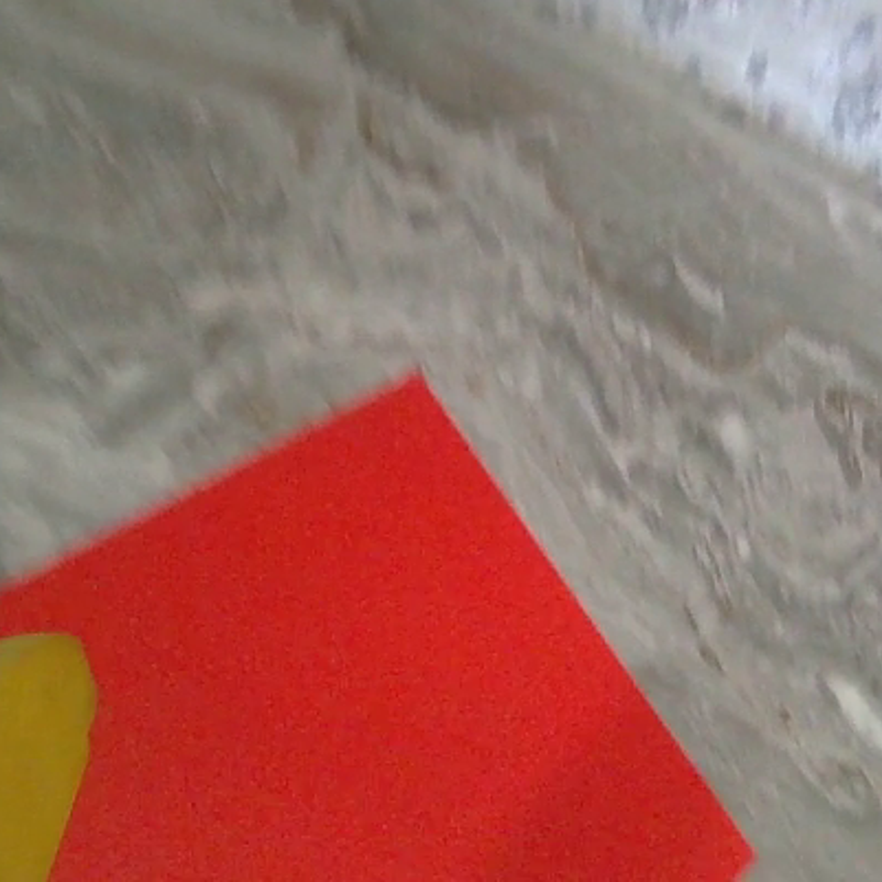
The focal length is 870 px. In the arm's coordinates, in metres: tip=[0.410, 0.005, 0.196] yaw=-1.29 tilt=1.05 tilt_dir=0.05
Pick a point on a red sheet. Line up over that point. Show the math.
Red sheet: at (339, 682)
Where the gripper would land: (273, 801)
Error right in the image ≈ 0.015 m
Error up in the image ≈ 0.032 m
Image right, in the arm's axes = (cos(yaw), sin(yaw)) = (cos(-1.29), sin(-1.29)) = (0.277, -0.961)
Image up, in the arm's axes = (-sin(yaw), cos(yaw)) = (0.961, 0.277)
Move = error right × image right + error up × image up = 0.015 × (0.277, -0.961) + 0.032 × (0.961, 0.277) = (0.035, -0.006) m
New position = tip + move = (0.410, 0.005) + (0.035, -0.006) = (0.445, -0.001) m
Distance to move = √(0.035² + (-0.006)²) = 0.036 m
Lined up already (within 0.02 m)? 0.036 ≥ 0.02, so no
